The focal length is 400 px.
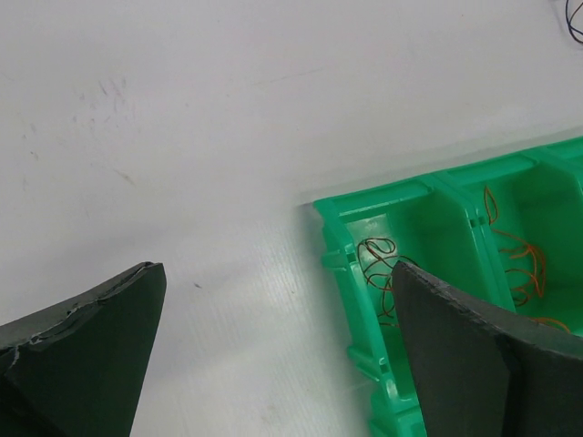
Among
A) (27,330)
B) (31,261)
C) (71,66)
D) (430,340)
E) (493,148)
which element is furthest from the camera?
(493,148)

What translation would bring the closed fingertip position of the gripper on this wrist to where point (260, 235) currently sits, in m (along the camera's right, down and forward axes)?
(-0.024, -0.004, 0.229)

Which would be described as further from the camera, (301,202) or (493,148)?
(493,148)

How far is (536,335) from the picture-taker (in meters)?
0.079

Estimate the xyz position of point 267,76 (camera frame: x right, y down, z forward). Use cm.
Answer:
(-2.5, -14.4, 40.2)

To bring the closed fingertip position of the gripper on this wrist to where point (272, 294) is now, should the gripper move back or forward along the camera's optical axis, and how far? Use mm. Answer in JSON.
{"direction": "forward", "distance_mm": 224}

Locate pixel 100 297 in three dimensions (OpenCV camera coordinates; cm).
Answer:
(-5.0, 2.1, 10.1)

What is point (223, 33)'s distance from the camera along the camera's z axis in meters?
0.400

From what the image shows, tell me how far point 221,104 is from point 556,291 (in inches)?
15.40

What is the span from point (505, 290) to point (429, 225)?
0.089 m

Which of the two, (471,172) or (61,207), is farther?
(471,172)

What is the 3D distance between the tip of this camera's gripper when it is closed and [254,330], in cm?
23.4

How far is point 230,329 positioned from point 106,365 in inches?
10.63

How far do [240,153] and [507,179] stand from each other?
288mm

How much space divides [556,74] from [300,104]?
31.4 cm

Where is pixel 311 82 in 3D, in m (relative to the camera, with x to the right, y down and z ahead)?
(0.020, -0.141, 0.410)

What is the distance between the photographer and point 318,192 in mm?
395

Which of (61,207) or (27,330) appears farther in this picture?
(61,207)

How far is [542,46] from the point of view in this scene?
0.471 m

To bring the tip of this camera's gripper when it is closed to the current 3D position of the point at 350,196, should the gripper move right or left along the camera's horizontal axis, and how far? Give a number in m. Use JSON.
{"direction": "right", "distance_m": 0.058}

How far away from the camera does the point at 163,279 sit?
0.147 meters

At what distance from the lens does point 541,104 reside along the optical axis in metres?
0.459

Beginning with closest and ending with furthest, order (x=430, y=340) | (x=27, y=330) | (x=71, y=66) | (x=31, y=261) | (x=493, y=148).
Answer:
(x=27, y=330) → (x=430, y=340) → (x=31, y=261) → (x=71, y=66) → (x=493, y=148)

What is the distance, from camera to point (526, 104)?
45.6 cm

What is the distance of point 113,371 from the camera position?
0.103m

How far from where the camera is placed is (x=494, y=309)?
0.319 ft

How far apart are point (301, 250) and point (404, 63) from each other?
235 mm
